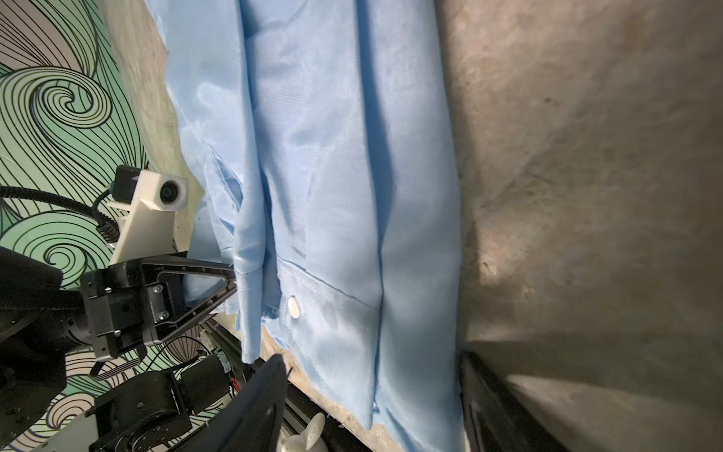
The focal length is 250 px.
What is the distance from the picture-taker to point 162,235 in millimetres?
248

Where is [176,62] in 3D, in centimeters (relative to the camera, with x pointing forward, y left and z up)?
(16.2, 12.5, 9.6)

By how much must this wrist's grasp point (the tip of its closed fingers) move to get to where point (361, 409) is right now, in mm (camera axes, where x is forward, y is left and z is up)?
(18, 3, -27)

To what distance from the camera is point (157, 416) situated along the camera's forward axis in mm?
322

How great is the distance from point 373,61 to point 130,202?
25.7cm

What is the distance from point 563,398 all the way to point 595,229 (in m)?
0.049

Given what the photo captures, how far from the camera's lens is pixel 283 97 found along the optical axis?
0.110m

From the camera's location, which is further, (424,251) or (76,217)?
(76,217)

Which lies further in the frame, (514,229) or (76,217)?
(76,217)

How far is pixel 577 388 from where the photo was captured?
0.233 feet

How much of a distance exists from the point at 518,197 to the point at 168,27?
22.5cm

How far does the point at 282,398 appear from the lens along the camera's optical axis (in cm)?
9.0

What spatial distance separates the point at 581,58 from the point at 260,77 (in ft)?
0.386

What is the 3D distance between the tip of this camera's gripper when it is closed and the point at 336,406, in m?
0.120

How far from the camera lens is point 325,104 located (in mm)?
92

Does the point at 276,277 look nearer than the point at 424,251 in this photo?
No

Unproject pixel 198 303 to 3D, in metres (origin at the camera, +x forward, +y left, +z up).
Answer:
(0.215, 0.147, -0.064)

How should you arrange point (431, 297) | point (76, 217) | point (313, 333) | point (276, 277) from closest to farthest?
point (431, 297), point (313, 333), point (276, 277), point (76, 217)

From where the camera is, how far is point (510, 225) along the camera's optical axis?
0.073 metres

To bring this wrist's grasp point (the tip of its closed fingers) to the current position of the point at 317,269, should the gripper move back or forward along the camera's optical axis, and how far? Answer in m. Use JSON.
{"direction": "forward", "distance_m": 0.022}

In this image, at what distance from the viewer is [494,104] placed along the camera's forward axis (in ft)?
0.222

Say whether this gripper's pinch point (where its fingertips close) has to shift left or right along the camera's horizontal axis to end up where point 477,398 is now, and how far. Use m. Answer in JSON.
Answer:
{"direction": "right", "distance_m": 0.033}

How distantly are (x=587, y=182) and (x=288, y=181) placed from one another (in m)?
0.111

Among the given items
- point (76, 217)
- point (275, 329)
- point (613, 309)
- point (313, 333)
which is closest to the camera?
point (613, 309)

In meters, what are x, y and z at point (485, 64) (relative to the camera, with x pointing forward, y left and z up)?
(0.067, -0.030, 0.039)

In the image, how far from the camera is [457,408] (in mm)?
79

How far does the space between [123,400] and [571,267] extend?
19.28 inches
